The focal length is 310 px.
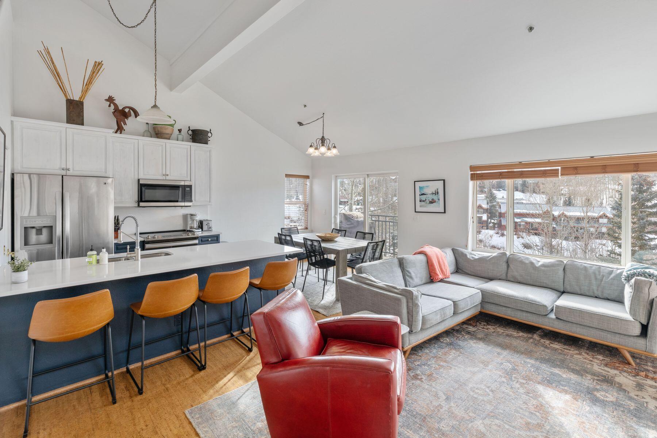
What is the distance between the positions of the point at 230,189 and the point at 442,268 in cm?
398

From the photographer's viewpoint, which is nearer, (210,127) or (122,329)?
(122,329)

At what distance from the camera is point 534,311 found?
3.15 m

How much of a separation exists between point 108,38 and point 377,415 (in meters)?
5.75

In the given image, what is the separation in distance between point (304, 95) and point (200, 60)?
4.77 ft

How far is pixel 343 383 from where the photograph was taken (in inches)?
58.9

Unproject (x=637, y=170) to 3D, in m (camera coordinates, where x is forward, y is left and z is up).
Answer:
(3.36, -3.30, 0.52)

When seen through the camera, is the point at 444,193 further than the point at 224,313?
Yes

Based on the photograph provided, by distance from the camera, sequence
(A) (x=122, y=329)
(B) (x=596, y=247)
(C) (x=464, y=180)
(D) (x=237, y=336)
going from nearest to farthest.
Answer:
(A) (x=122, y=329)
(D) (x=237, y=336)
(B) (x=596, y=247)
(C) (x=464, y=180)

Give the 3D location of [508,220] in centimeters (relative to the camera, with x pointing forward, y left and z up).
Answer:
(447, -256, -2)

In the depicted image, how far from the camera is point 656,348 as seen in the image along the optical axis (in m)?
2.58

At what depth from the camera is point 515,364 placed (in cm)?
269

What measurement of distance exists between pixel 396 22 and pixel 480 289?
2.93 metres

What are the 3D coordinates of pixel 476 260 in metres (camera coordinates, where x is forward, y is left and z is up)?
(4.14, -1.95, -0.55)

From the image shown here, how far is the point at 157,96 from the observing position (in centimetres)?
498

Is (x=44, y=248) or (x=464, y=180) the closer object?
(x=44, y=248)

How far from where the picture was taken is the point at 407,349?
2.75 metres

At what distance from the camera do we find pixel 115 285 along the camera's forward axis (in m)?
2.50

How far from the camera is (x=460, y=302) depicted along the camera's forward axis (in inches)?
126

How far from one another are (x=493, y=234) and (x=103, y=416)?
4.77 meters

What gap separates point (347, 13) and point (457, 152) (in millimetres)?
2699

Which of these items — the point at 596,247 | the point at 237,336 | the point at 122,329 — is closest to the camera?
the point at 122,329

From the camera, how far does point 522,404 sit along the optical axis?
218 centimetres
